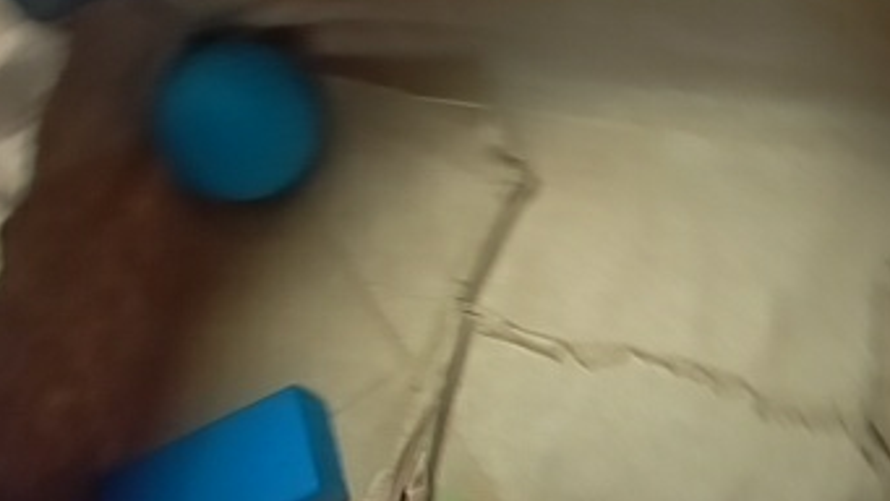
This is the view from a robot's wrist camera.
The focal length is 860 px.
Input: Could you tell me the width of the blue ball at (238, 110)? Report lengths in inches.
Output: 1.6 inches
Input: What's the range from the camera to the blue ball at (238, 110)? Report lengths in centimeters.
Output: 21.1 centimeters
